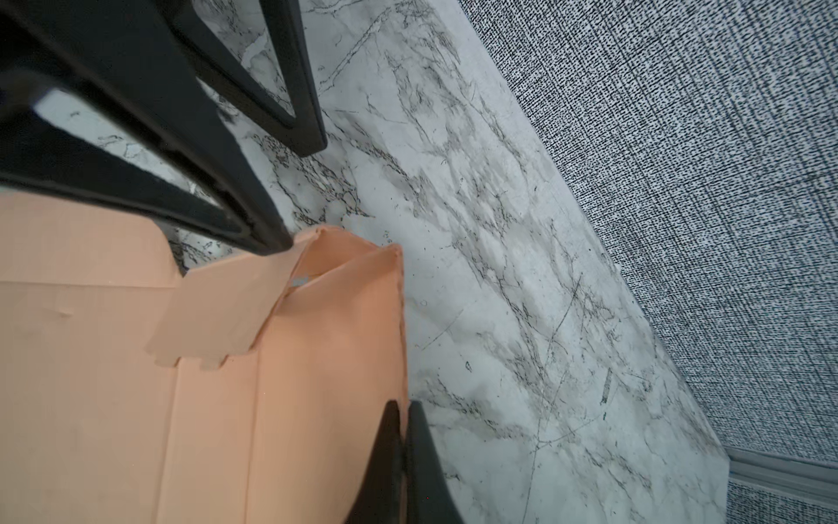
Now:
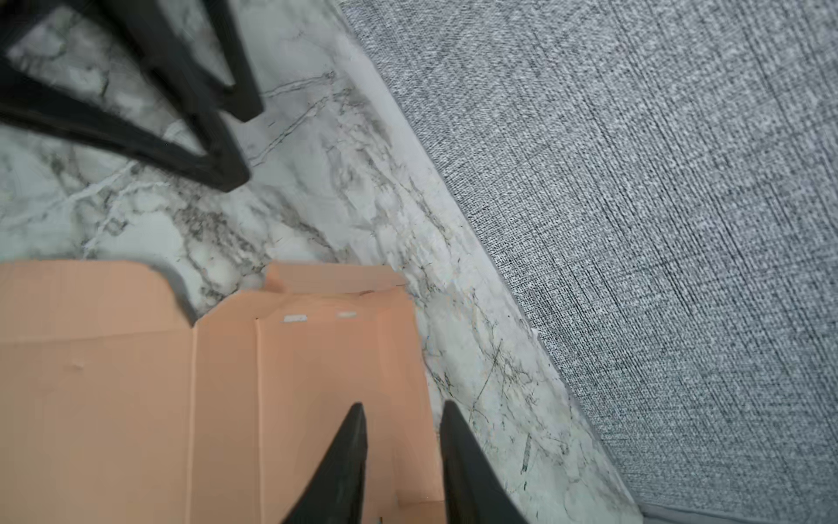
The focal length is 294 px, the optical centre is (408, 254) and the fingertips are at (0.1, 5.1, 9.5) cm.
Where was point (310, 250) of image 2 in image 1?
[386, 177]
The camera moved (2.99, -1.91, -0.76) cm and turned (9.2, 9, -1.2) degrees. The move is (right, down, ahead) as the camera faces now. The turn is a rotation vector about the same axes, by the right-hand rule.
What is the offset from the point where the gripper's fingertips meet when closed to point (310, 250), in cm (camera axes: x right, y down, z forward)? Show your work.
Same point in image 1: (386, 177)
Lens distortion: small
With the camera's turn undone = (386, 177) rotated by (-9.2, -9, 1.2) degrees = (341, 224)
Shift in x = 341 - 310 = 31 px
Pixels from centre = 341 - 408 = -67 px
Depth = (focal length × move right - pixels from centre × move ahead) / shift = (294 × 2.99 - (-67) × (-0.76)) / 31 = (879.06 - 50.92) / 31 = 828.14 / 31 = 26.7 cm
Right of the camera = (x - centre x) × depth / focal length = (310 - 408) × 26.7 / 294 = -8.9 cm
Down from the camera = (y - centre y) × depth / focal length = (250 - 254) × 26.7 / 294 = -0.4 cm
Offset = (right, down, depth) - fingertips = (-8.9, -0.4, 26.7) - (0.1, 5.1, 9.5) = (-9.0, -5.5, 17.2) cm
Between the fingers? no
